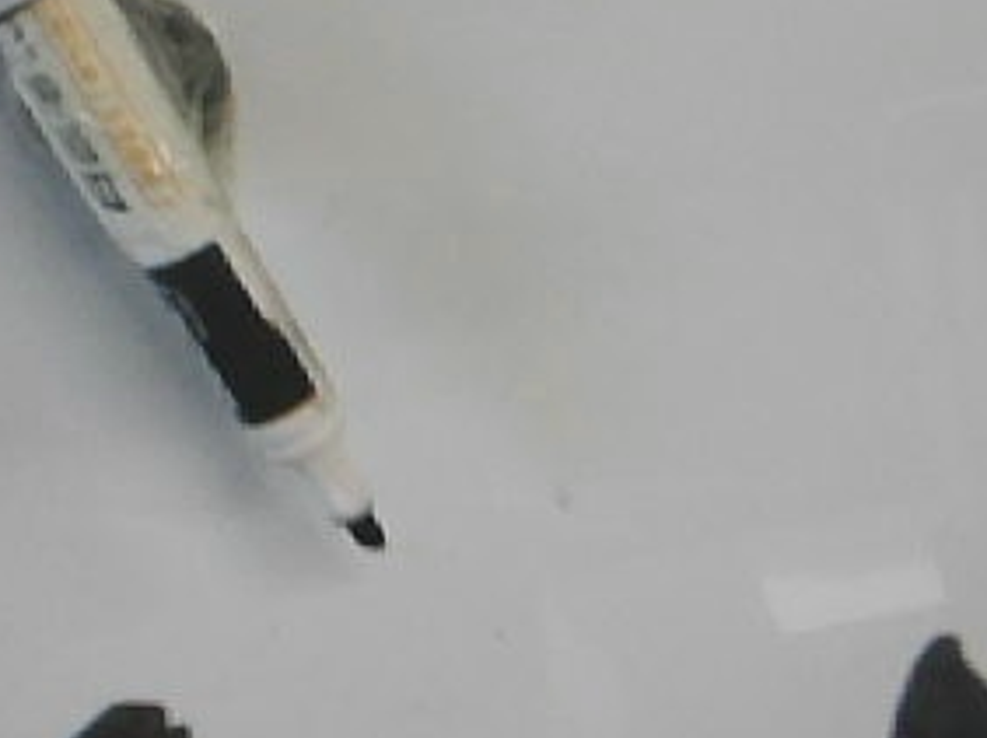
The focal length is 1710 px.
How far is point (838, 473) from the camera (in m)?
0.307
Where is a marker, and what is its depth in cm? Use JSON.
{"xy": [113, 68], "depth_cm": 22.9}
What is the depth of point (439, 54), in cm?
26.0
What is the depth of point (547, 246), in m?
0.278
